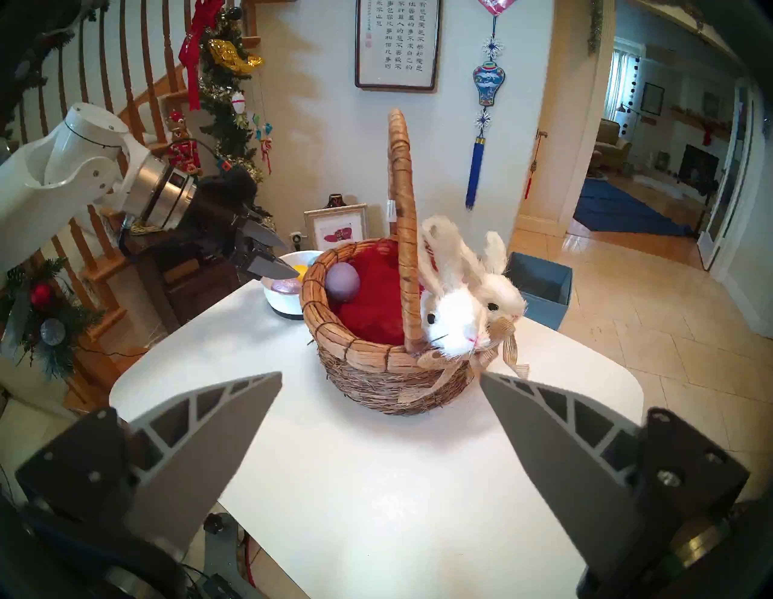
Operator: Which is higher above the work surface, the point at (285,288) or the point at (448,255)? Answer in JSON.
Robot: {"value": "point at (448,255)"}
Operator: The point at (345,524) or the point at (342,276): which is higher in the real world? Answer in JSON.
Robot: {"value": "point at (342,276)"}
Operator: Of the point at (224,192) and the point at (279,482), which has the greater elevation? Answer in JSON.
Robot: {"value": "point at (224,192)"}
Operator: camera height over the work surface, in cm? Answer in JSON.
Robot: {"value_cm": 30.8}
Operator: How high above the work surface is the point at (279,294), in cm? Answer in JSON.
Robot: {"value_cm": 4.9}
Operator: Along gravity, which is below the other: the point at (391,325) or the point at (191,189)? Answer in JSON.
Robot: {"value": "point at (391,325)"}
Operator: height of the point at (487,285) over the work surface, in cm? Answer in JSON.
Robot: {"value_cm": 16.3}
